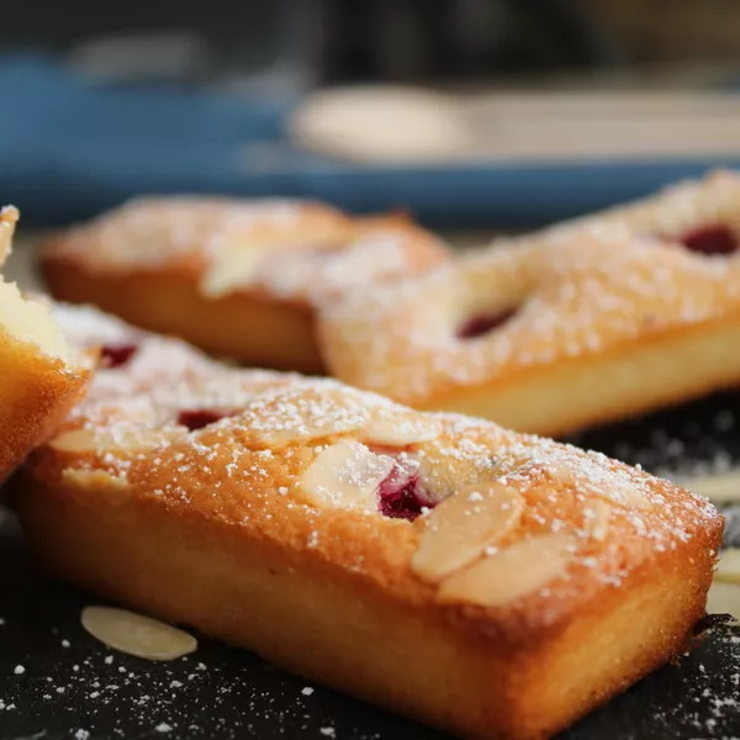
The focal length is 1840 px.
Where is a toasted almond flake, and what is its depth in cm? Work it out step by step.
Location: (509, 571)
Edges: (439, 600), (574, 546)
Apparent size = √((574 - 439)² + (600 - 546)²) = 145 px
True size ≈ 1.5 cm
Distance = focal length · true size / apparent size = 1840 · 1.5 / 145 = 19.0 cm
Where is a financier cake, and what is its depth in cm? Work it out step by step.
Location: (233, 270)
Edges: (45, 270), (444, 255)
Apparent size = √((444 - 45)² + (270 - 255)²) = 399 px
True size ≈ 7.1 cm
Distance = focal length · true size / apparent size = 1840 · 7.1 / 399 = 32.7 cm
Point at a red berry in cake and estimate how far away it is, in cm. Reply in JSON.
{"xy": [484, 323], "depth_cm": 28.0}
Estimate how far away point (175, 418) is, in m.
0.234
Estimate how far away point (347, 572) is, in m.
0.199
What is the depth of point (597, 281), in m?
0.275
